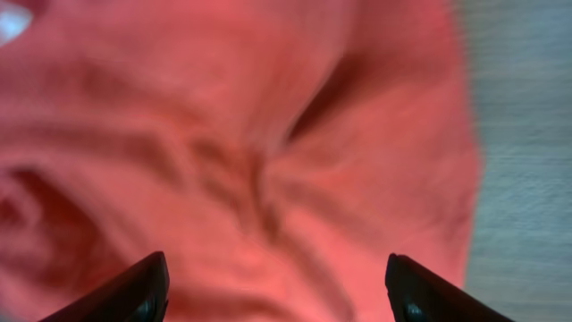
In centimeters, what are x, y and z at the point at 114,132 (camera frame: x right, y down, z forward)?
(-8.3, -1.3, 14.3)

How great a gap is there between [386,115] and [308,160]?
0.131 ft

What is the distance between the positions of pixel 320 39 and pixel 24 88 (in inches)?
5.53

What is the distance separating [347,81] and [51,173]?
164 mm

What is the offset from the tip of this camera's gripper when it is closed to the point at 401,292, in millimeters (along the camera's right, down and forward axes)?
(35, 4, -10)

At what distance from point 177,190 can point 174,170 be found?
1.2cm

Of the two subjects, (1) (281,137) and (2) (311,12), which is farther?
(1) (281,137)

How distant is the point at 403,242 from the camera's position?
0.154 metres

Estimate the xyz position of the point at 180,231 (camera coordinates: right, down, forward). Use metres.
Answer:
(-0.059, 0.041, 0.167)

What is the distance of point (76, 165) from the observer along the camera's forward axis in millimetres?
154

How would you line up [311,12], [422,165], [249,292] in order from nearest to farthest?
[311,12] < [422,165] < [249,292]

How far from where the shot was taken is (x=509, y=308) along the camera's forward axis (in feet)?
0.548

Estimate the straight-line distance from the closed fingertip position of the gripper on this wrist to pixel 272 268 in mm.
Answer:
84

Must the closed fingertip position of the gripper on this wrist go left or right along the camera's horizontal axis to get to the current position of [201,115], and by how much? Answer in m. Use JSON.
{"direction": "left", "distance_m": 0.038}

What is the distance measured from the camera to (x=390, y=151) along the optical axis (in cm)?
13.2

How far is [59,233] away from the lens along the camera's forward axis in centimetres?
17.8

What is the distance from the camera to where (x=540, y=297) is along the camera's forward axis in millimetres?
161

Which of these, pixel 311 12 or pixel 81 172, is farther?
pixel 81 172

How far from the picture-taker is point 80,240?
7.05 inches

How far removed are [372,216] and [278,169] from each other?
5.4cm

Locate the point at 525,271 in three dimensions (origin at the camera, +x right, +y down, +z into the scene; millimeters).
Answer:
(130, 60, 154)

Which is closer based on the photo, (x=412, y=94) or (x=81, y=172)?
(x=412, y=94)

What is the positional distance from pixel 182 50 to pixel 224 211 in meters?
0.083

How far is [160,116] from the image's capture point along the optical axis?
0.136 m

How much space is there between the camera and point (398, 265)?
0.087 metres

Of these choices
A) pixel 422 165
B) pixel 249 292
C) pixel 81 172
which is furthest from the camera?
pixel 249 292

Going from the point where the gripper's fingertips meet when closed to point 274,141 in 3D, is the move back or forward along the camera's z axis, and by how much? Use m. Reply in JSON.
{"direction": "forward", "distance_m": 0.041}
